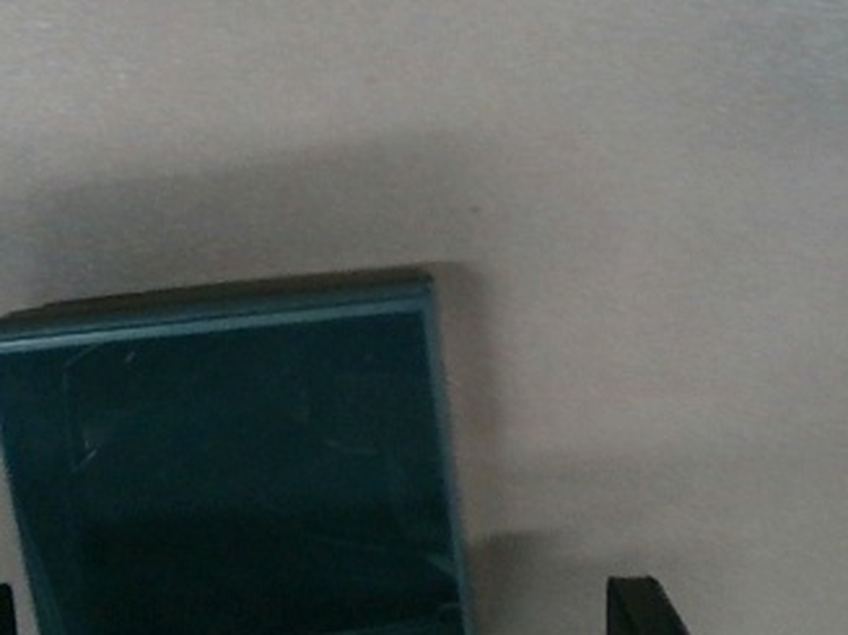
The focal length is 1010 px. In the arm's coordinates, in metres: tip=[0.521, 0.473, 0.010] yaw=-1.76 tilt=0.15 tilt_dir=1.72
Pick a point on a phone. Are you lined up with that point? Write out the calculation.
Phone: pixel (237, 519)
Where the gripper would land: (312, 599)
Offset right in the image ≈ -0.010 m
Offset up in the image ≈ 0.016 m
Image right, in the arm's axes = (cos(yaw), sin(yaw)) = (cos(-1.76), sin(-1.76)) = (-0.188, -0.982)
Image up, in the arm's axes = (-sin(yaw), cos(yaw)) = (0.982, -0.188)
Move = offset right × image right + offset up × image up = -0.010 × (-0.188, -0.982) + 0.016 × (0.982, -0.188) = (0.018, 0.007) m
New position = tip + move = (0.521, 0.473) + (0.018, 0.007) = (0.539, 0.480) m
Length of the move = √(0.018² + 0.007²) = 0.019 m
Lined up (within 0.02 m)? 0.019 < 0.02, so yes
